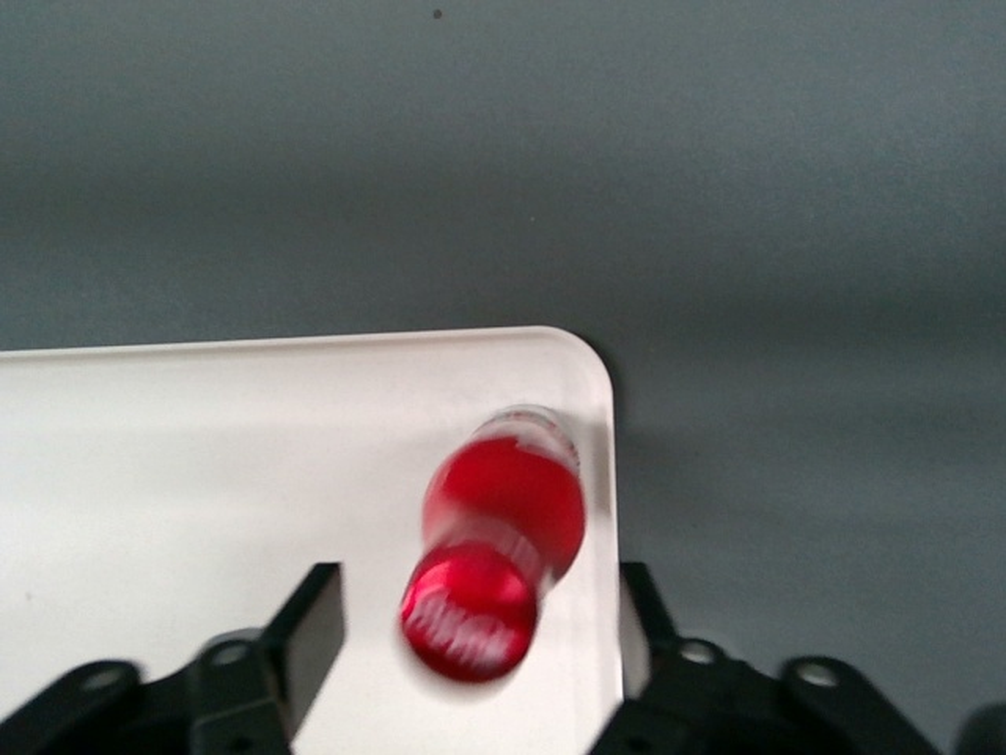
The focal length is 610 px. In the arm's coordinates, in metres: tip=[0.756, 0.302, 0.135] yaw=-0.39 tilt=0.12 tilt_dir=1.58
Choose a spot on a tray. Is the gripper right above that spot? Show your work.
Tray: at (236, 456)
Where the gripper would land: (472, 586)
Gap right in the picture ≈ -0.134 m
Gap up in the picture ≈ 0.014 m
Picture right, in the arm's axes = (cos(yaw), sin(yaw)) = (cos(-0.39), sin(-0.39)) = (0.925, -0.380)
Picture up, in the arm's axes = (-sin(yaw), cos(yaw)) = (0.380, 0.925)
Move = gap right · picture right + gap up · picture up = -0.134 · (0.925, -0.380) + 0.014 · (0.380, 0.925) = (-0.119, 0.064) m
Target = tip + move = (0.756, 0.302) + (-0.119, 0.064) = (0.637, 0.366) m
Distance to move = √((-0.119)² + 0.064²) = 0.135 m
Lined up (within 0.02 m)? 0.135 ≥ 0.02, so no
